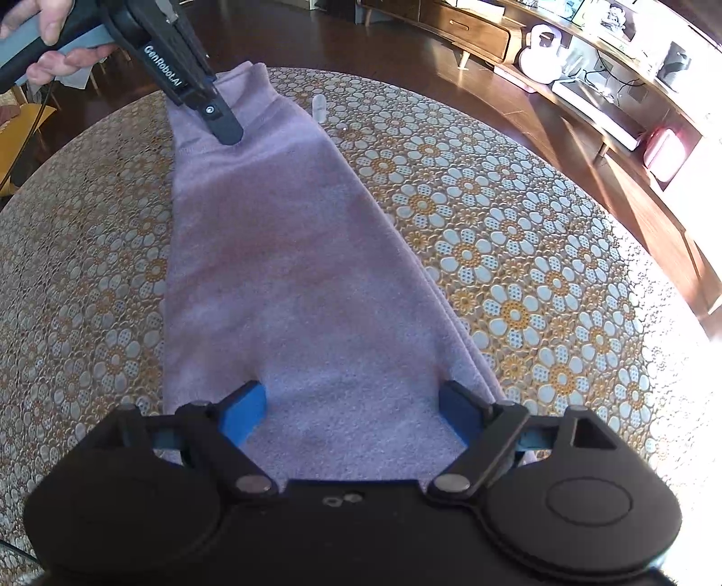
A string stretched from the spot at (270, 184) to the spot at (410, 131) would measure 14.6 cm.
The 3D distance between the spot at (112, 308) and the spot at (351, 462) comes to 18.9 cm.
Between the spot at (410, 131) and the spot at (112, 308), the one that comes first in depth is the spot at (112, 308).
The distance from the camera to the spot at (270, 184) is 19.6 cm.
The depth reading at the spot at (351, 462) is 13.5 cm.
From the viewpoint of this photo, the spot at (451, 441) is 13.6 cm away.
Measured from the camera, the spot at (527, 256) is 20.4 cm away.
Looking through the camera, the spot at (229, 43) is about 160.1 cm away.
